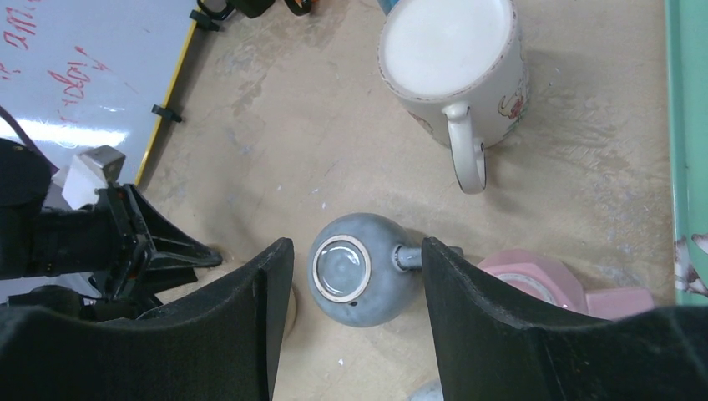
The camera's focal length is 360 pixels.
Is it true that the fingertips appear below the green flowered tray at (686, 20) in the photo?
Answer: Yes.
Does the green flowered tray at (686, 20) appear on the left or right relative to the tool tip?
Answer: Right, as far as I can tell.
